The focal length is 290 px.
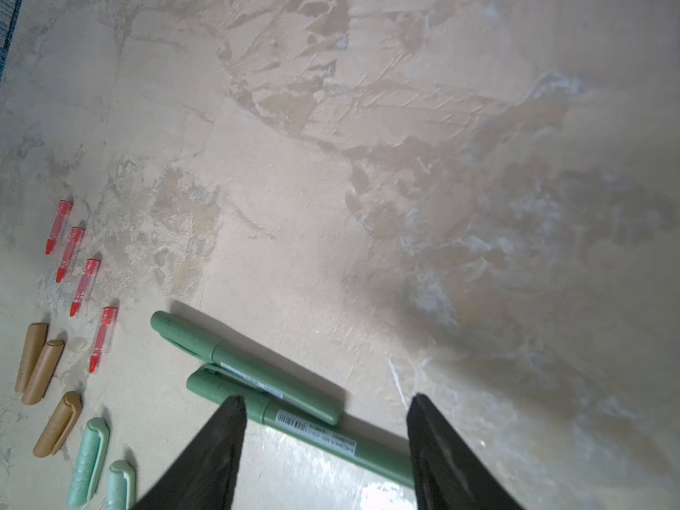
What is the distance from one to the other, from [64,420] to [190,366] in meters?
0.137

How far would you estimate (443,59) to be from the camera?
0.145 m

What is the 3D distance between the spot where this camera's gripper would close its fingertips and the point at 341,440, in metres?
0.054

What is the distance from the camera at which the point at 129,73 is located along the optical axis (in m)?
0.241

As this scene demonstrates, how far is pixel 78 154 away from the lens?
0.852 ft

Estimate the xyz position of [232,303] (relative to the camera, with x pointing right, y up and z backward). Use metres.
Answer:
(-0.068, -0.028, -0.178)

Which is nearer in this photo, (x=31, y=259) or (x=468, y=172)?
(x=468, y=172)

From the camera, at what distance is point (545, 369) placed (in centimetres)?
11.9

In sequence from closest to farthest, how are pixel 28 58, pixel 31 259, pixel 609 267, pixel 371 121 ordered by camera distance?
pixel 609 267, pixel 371 121, pixel 31 259, pixel 28 58

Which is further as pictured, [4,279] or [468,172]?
[4,279]

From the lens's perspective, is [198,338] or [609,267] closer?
[609,267]

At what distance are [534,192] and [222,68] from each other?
208mm

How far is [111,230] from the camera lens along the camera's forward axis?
0.231 m

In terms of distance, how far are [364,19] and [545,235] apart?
143 millimetres

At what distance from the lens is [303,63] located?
0.175 metres

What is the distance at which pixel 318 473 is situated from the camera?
149 mm

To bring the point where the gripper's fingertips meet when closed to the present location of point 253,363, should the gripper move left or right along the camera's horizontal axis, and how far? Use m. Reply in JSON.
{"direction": "left", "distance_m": 0.043}

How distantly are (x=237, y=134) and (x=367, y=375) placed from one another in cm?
16.1

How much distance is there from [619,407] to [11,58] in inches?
24.66

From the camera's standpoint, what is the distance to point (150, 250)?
0.692 feet

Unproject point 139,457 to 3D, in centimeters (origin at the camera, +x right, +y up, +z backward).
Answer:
(-14.1, -13.3, -19.7)

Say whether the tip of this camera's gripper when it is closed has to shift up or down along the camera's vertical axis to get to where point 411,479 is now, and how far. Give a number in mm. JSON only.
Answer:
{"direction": "down", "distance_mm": 41}

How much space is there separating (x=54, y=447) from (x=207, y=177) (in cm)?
24.4

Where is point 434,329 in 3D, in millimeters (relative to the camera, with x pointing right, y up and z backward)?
(43, -32, -135)

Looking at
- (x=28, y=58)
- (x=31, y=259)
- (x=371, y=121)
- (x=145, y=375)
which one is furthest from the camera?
(x=28, y=58)

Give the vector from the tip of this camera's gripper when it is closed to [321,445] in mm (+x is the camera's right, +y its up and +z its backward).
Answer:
(-4, -36, -44)

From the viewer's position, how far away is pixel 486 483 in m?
0.064
